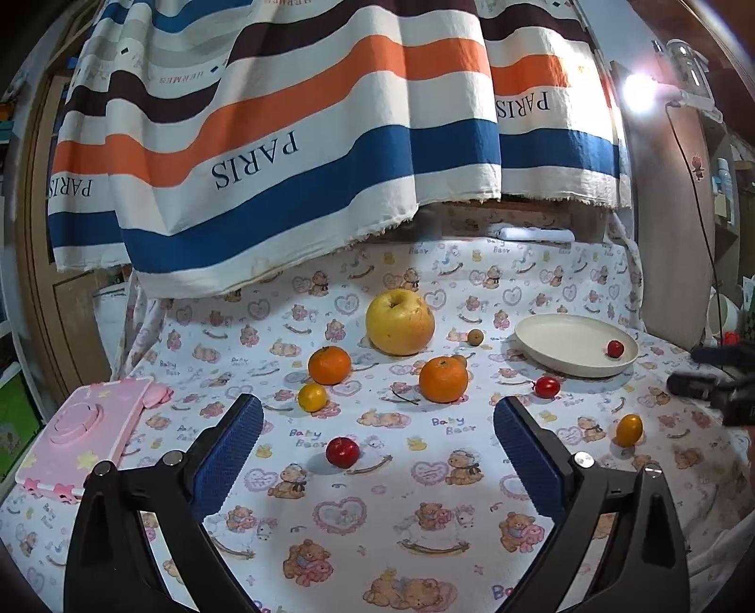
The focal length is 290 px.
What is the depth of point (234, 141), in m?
0.293
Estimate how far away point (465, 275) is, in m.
0.422
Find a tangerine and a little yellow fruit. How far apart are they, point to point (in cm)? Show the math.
Tangerine: pixel (444, 379), depth ~ 26.5 cm
Little yellow fruit: pixel (313, 396), depth ~ 26.9 cm
Gap across the image ~ 12.7 cm
Depth gap = 26.9 - 26.5 = 0.4 cm
Distance = sqrt(gap across the image**2 + depth gap**2) = sqrt(12.7**2 + 0.4**2) = 12.7 cm
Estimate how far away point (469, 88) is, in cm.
27.8
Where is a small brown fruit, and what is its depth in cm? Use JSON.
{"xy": [475, 337], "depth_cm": 39.4}
